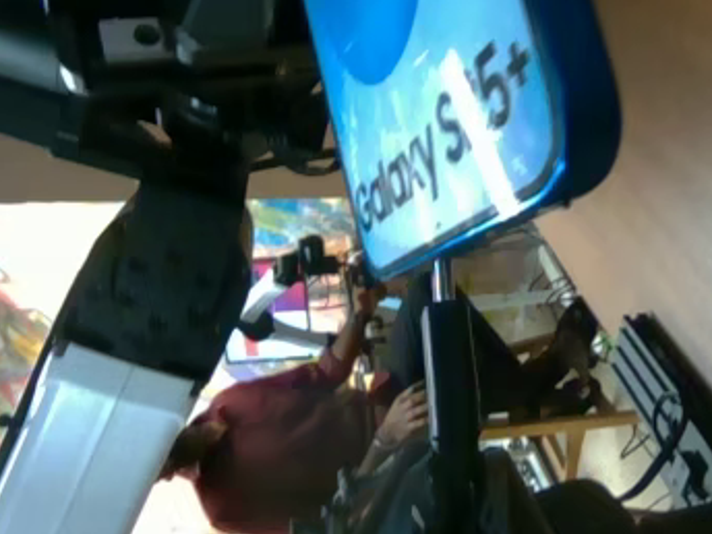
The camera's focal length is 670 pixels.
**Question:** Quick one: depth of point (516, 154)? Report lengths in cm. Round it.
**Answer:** 7 cm

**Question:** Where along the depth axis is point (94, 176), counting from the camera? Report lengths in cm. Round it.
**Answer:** 79 cm

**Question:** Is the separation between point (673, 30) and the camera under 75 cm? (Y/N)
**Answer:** Y

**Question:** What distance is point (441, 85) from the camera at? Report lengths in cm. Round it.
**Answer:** 8 cm

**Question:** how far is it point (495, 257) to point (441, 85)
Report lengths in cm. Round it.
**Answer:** 238 cm

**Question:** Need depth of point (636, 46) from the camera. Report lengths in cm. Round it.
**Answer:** 52 cm

